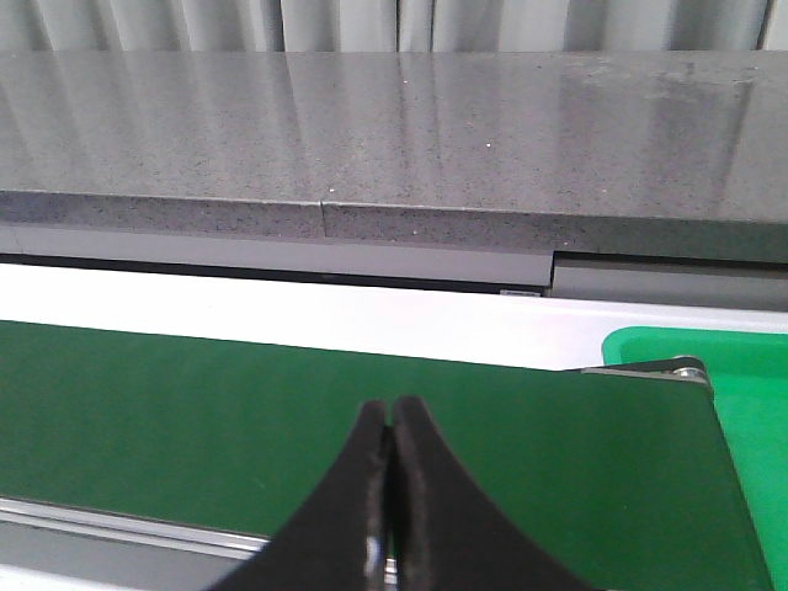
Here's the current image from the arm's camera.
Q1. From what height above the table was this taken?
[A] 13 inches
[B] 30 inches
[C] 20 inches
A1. A

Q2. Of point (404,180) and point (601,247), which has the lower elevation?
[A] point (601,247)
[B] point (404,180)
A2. A

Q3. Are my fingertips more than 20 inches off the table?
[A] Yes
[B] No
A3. B

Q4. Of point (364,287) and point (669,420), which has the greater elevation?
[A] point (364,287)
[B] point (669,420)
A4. B

